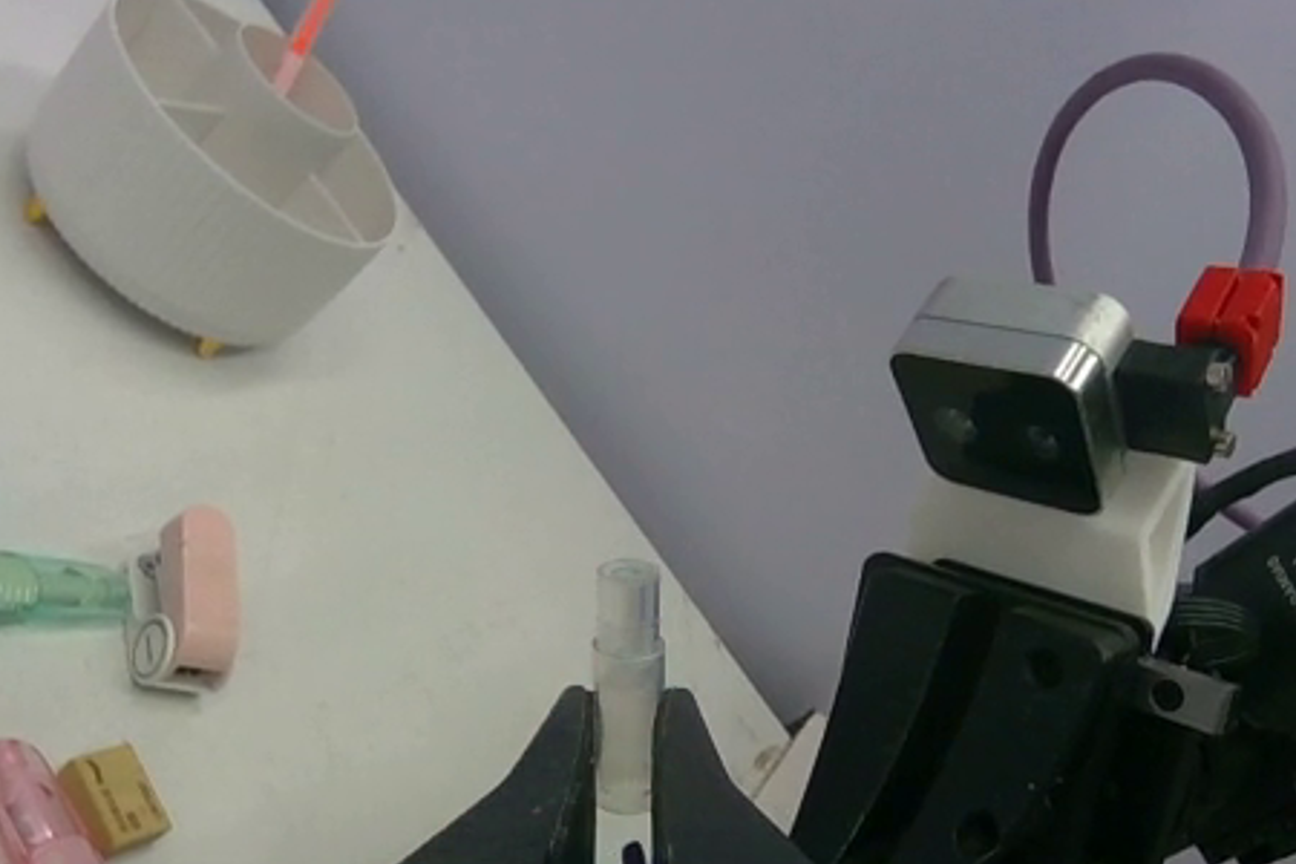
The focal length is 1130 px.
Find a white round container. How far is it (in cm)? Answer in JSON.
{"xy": [203, 148], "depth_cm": 48.2}
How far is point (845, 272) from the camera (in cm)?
75.7
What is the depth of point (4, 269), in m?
0.460
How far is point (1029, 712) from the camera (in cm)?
20.8
